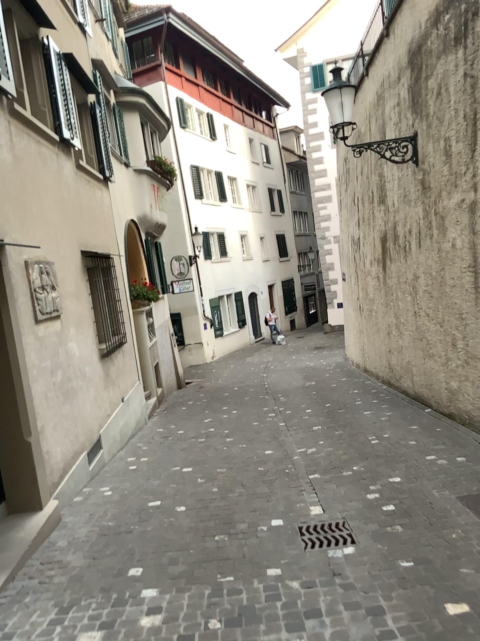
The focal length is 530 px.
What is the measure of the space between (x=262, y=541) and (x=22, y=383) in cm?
239

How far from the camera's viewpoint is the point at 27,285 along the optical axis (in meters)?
4.86

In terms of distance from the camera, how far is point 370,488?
4535 millimetres

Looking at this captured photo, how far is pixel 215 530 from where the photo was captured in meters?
4.08

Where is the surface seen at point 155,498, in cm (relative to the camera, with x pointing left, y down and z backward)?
(80, 168, -497)

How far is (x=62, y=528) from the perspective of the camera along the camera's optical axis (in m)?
4.51

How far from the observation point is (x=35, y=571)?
3.74 metres

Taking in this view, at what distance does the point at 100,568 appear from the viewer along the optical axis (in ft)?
12.0

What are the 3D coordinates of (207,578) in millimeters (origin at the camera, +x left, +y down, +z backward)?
(210, 1626, -3334)

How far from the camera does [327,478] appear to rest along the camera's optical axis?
4.94 metres

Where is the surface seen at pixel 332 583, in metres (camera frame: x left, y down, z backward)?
(-0.53, 1.53, -3.08)

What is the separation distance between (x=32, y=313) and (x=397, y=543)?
363cm

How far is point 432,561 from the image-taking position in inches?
125

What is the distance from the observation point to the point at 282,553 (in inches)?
141
